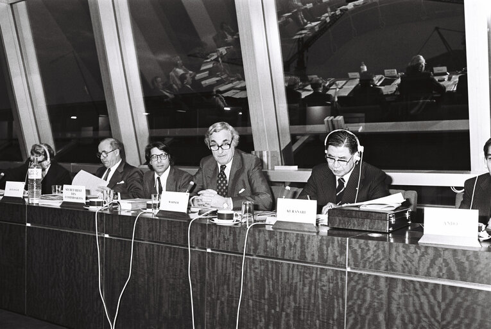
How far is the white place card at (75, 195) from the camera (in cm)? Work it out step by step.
Endpoints: (62, 194), (86, 194)
Physical size ~ 14.1 cm
Apparent size = 86 - 62 = 24 px
Focal length ~ 490 px
Distance = focal length * physical size / apparent size = 490 * 14.1 / 24 = 287.9 cm
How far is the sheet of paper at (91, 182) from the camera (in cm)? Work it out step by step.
Endpoints: (74, 176), (102, 190)
Physical size ~ 21.4 cm
Apparent size = sqrt((102 - 74)**2 + (190 - 176)**2) = 31 px
Distance = focal length * physical size / apparent size = 490 * 21.4 / 31 = 338.3 cm
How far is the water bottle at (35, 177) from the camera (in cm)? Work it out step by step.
Endpoints: (34, 156), (34, 204)
Physical size ~ 32.3 cm
Apparent size = 204 - 156 = 48 px
Distance = focal length * physical size / apparent size = 490 * 32.3 / 48 = 329.7 cm
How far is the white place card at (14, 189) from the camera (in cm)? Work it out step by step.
Endpoints: (3, 190), (24, 190)
Physical size ~ 13.9 cm
Apparent size = 24 - 3 = 21 px
Distance = focal length * physical size / apparent size = 490 * 13.9 / 21 = 324.3 cm
